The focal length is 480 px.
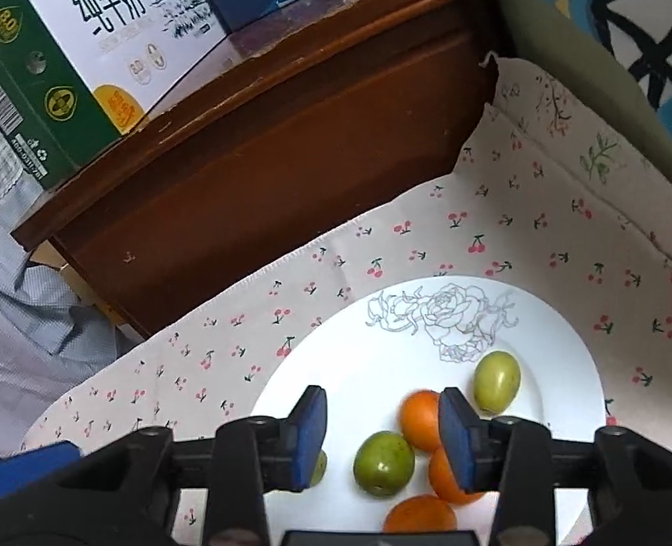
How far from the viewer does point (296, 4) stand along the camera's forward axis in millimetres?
473

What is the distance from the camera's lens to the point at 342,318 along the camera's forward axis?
320 millimetres

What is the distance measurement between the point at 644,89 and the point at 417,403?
17.3 centimetres

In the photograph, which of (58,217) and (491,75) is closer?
(491,75)

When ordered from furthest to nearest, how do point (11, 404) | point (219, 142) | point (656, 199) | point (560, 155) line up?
1. point (11, 404)
2. point (219, 142)
3. point (560, 155)
4. point (656, 199)

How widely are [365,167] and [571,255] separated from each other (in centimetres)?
19.1

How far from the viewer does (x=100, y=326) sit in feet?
2.278

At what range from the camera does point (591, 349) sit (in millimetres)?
231

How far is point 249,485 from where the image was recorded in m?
0.072

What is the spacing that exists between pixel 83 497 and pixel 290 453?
1.78 inches

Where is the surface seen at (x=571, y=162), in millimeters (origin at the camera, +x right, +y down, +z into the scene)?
(138, -66, 259)

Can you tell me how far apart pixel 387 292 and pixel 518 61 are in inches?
7.28

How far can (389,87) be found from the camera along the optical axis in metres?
0.357

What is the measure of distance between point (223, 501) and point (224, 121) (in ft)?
1.133

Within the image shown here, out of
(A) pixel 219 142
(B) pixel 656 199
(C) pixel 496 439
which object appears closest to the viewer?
(C) pixel 496 439

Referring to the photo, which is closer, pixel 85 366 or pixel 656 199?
pixel 656 199

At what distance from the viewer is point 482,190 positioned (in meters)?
0.359

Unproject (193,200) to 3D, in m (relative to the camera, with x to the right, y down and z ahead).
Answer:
(-0.126, -0.064, 0.415)

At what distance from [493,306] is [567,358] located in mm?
59

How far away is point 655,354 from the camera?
0.669ft

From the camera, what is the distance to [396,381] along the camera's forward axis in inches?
10.86

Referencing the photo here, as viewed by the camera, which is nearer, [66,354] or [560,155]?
[560,155]

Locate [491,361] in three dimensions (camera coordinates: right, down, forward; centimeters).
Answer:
(7.6, 4.3, 22.7)
